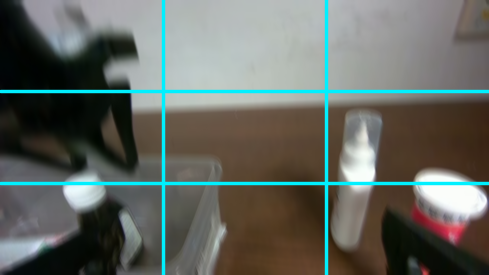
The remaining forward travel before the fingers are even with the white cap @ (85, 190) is 9 cm.
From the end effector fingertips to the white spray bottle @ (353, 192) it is 16 cm.
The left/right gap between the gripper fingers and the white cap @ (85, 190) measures 13 cm to the left.
